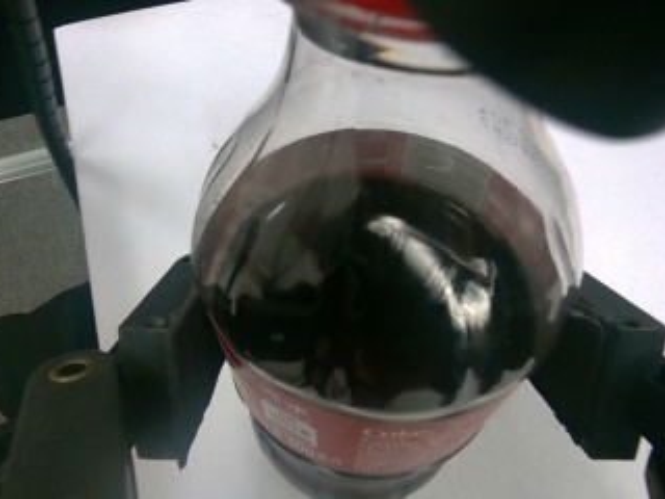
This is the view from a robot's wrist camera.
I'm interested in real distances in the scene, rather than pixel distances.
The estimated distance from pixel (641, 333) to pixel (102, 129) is 302 millimeters.
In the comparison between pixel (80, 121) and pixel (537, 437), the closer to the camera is pixel (537, 437).
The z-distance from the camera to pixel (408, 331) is 63 millimeters.
